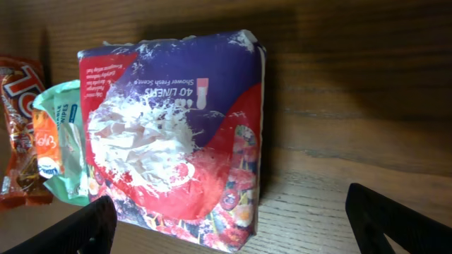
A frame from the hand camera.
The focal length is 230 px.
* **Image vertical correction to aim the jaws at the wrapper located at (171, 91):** up
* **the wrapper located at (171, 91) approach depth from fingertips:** 1.9 inches
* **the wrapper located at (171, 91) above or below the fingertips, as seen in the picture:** above
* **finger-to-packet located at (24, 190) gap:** 10.9 inches
